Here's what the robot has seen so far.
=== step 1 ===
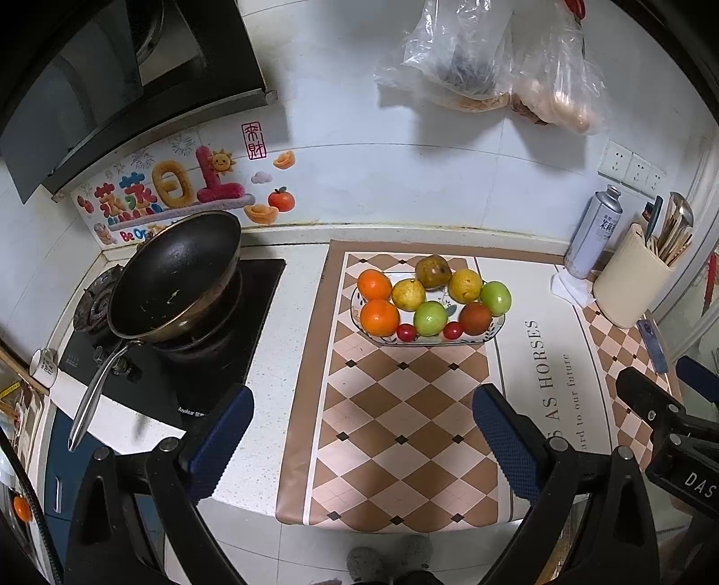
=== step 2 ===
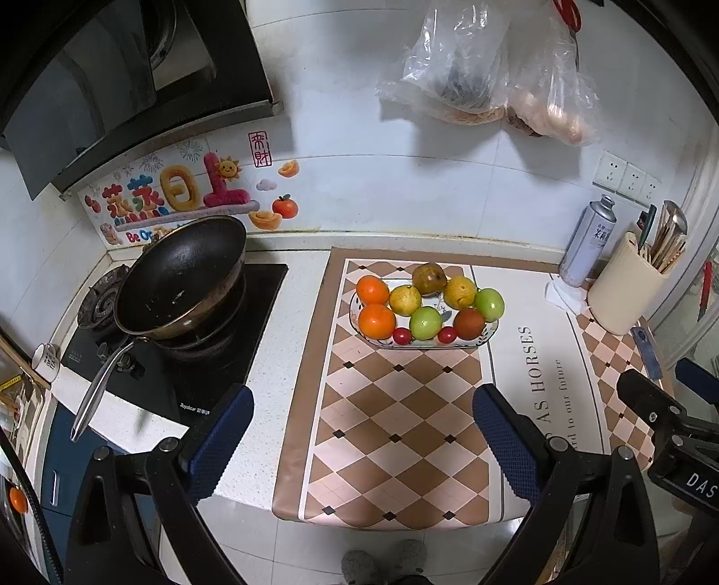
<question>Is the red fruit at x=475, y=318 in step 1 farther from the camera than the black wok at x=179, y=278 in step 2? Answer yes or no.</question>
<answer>no</answer>
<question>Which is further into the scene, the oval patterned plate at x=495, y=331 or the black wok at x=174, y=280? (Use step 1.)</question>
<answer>the black wok</answer>
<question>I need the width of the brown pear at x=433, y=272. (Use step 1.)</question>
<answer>6.0 cm</answer>
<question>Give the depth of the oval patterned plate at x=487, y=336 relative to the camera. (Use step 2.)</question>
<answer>44.2 cm</answer>
